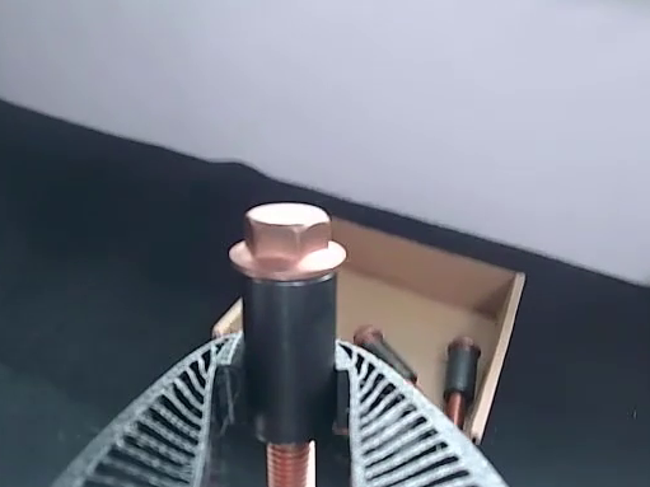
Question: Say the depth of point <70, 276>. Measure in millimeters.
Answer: 433 millimeters.

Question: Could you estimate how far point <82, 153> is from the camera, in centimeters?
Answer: 60.2 centimeters.

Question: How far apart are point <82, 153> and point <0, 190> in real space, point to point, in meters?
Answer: 0.096 meters.

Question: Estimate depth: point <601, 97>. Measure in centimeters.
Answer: 42.6 centimeters.

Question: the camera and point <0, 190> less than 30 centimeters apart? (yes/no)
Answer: No.

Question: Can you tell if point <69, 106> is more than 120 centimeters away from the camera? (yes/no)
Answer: No.

